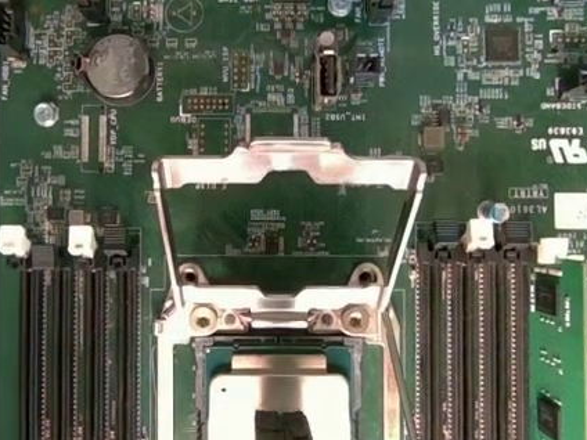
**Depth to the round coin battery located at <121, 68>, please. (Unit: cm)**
16.6

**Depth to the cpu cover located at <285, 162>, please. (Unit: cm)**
11.9

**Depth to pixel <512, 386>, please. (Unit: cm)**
17.5

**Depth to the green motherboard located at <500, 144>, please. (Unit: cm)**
17.9

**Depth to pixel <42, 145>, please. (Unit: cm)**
16.9

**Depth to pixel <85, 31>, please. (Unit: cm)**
17.1

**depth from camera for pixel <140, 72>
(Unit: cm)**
16.6

